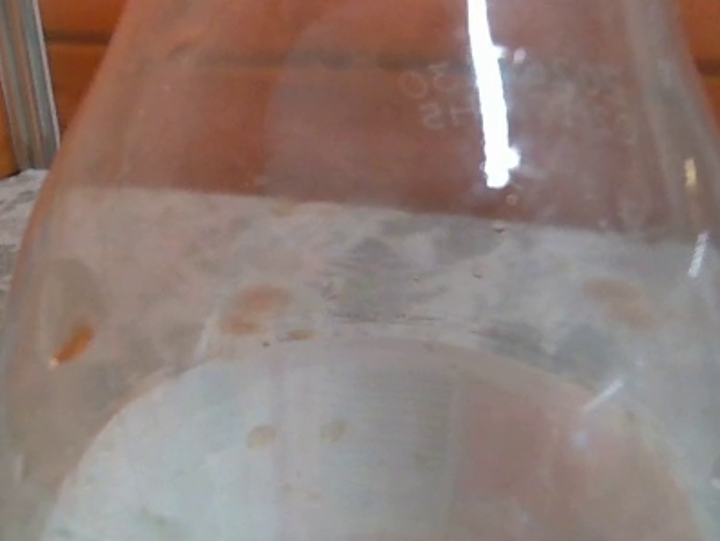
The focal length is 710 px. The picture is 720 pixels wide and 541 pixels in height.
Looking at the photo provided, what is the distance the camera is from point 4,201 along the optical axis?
62.2 cm

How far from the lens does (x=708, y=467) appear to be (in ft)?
1.000

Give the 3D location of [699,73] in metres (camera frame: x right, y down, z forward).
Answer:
(0.275, -0.160, 0.578)

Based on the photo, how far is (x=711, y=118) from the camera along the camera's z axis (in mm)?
584

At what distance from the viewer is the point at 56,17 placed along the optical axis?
70.2 centimetres

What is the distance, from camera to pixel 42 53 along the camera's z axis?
0.718 meters

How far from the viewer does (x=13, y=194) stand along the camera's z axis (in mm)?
637

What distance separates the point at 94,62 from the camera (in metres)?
0.710

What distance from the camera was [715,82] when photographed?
0.577 meters

